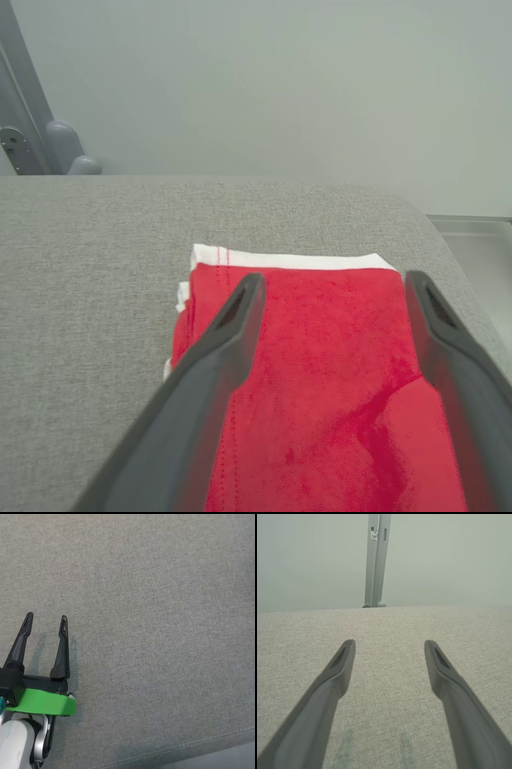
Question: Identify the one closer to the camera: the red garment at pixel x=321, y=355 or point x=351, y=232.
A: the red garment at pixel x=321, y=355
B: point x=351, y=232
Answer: A

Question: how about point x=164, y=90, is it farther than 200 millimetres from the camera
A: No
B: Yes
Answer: B

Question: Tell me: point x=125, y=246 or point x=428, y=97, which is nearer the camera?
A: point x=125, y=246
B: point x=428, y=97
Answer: A

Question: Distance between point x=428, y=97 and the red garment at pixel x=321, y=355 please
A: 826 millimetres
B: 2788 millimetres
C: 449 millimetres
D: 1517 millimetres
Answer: C

